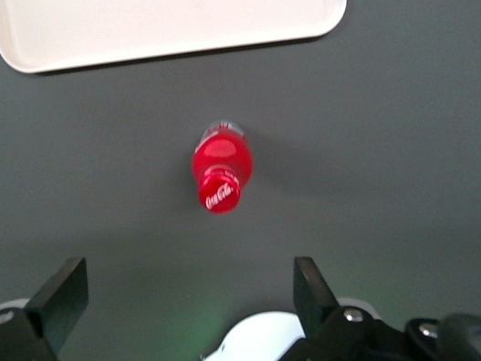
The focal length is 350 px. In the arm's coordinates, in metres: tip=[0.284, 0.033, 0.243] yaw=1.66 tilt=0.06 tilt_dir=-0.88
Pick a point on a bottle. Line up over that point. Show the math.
Bottle: pixel (227, 172)
Going straight down, the gripper lands at: (199, 208)
Gap right in the image ≈ 0.018 m
Gap up in the image ≈ 0.021 m
Image right, in the arm's axes = (cos(yaw), sin(yaw)) = (cos(1.66), sin(1.66)) = (-0.089, 0.996)
Image up, in the arm's axes = (-sin(yaw), cos(yaw)) = (-0.996, -0.089)
Move = gap right · image right + gap up · image up = 0.018 · (-0.089, 0.996) + 0.021 · (-0.996, -0.089) = (-0.023, 0.016) m
Target = tip + move = (0.284, 0.033) + (-0.023, 0.016) = (0.261, 0.049) m
Distance to move = √((-0.023)² + 0.016²) = 0.028 m
Lined up before moving (within 0.02 m)? 0.028 ≥ 0.02, so no
